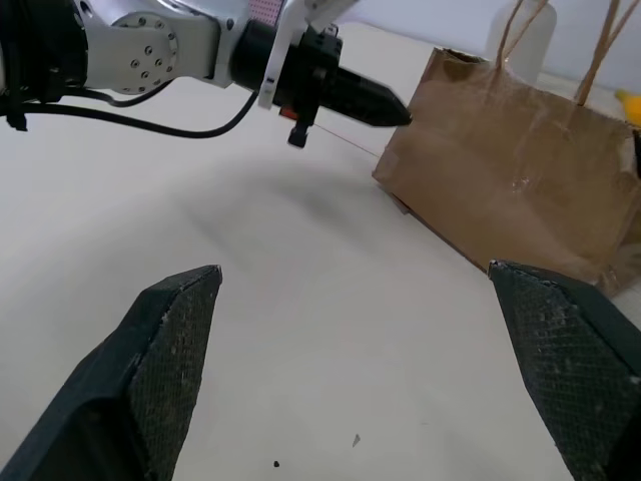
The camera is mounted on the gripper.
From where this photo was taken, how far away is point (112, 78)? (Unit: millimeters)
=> ~241 millimeters.
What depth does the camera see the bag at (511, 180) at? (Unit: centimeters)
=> ~27.1 centimeters.
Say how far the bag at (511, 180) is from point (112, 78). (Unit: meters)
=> ~0.269 meters.
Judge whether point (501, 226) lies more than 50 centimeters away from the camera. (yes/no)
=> No.
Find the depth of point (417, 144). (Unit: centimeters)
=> ~33.5 centimeters.
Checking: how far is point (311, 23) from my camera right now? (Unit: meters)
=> ~0.258 meters.
